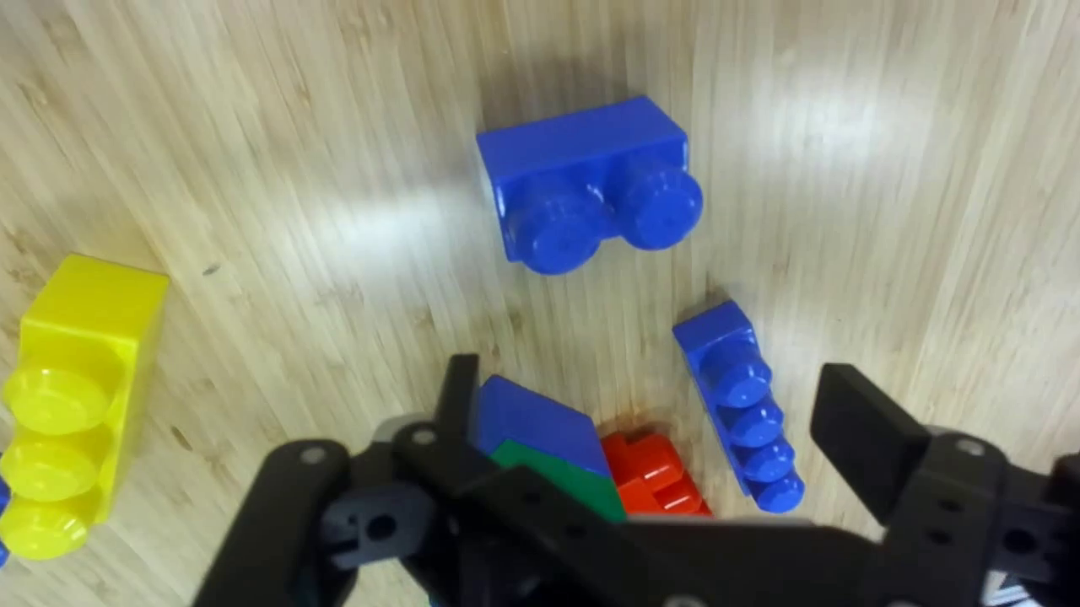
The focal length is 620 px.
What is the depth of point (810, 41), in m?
0.22
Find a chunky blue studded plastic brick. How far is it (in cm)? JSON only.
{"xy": [519, 416], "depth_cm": 27.2}
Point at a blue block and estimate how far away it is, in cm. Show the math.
Position in the image: (591, 178)
Edge pixels: (496, 209), (688, 163)
Size in pixels = √((688 - 496)² + (209 - 163)²) = 197 px
Physical size ≈ 5.8 cm
Depth = focal length · physical size / size in pixels = 620 · 5.8 / 197 = 18.3 cm
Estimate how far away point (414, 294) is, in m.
0.25
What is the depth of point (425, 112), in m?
0.21
